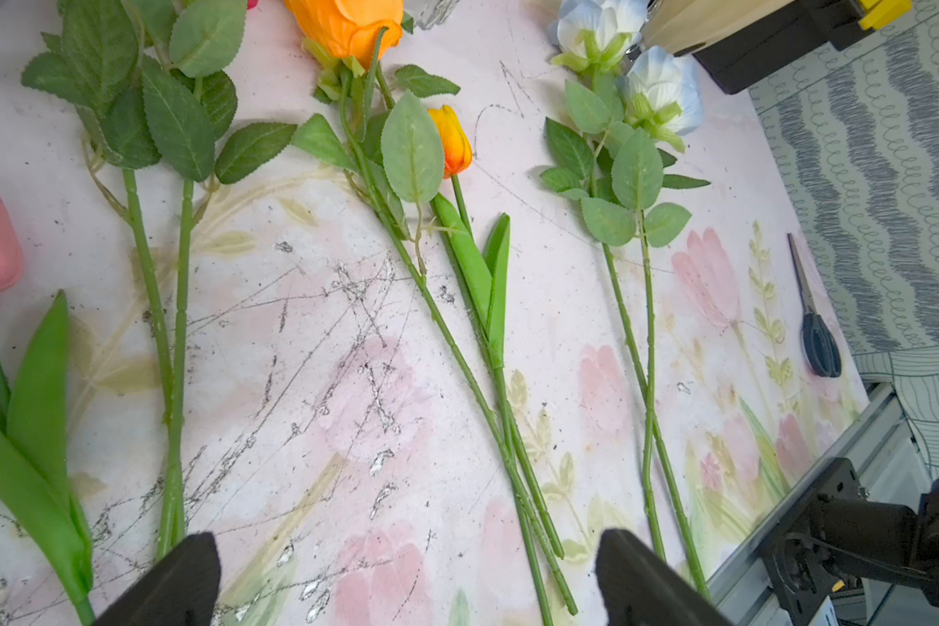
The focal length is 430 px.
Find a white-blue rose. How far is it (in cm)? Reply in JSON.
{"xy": [601, 16], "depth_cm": 36.0}
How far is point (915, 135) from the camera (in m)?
0.518
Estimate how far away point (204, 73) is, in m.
0.237
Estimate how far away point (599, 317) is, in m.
0.361
